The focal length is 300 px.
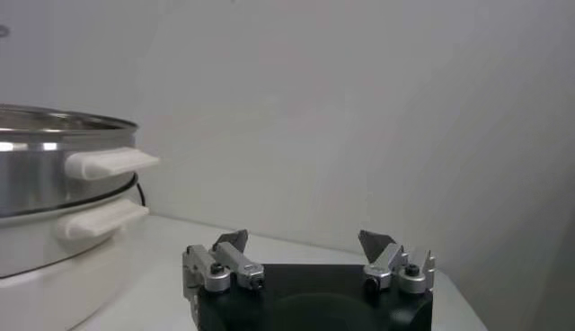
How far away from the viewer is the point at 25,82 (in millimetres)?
674

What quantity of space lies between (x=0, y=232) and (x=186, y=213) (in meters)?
0.421

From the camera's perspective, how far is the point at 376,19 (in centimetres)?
52.7

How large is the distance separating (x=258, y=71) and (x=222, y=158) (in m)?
0.194

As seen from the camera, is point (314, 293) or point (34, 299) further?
point (34, 299)

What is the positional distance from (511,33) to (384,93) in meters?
0.224

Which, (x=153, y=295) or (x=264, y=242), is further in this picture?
(x=264, y=242)

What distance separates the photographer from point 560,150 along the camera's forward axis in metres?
0.511

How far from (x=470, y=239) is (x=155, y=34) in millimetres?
753

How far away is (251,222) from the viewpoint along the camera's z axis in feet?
2.072

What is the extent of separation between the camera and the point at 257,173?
0.614 m

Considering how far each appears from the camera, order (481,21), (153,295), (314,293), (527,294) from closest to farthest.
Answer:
1. (314,293)
2. (153,295)
3. (481,21)
4. (527,294)

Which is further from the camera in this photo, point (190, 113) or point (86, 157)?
point (190, 113)

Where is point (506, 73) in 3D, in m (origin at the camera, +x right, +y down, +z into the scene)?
(0.373, -0.161, 0.504)

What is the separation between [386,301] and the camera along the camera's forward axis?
0.443 ft

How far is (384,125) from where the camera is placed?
0.554m

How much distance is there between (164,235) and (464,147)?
1.923ft

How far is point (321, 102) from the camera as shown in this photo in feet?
1.871

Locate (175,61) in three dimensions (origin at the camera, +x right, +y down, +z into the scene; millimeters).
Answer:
(-241, -219, 611)

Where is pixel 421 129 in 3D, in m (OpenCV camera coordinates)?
(0.243, -0.068, 0.544)

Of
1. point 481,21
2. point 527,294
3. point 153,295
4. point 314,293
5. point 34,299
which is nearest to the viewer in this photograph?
point 314,293

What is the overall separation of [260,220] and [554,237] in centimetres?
55.6

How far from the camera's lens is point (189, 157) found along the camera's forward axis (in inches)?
25.05
